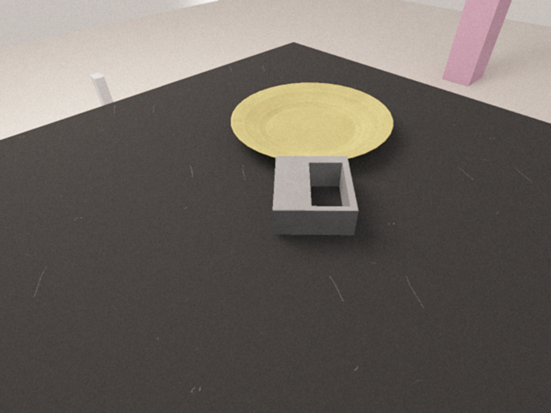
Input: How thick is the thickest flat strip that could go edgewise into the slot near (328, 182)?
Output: 0.039 meters.
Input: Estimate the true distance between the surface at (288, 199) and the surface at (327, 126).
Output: 0.212 meters.
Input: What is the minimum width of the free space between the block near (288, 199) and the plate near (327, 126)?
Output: 0.005 meters.
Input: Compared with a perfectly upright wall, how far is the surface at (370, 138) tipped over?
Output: 68 deg.
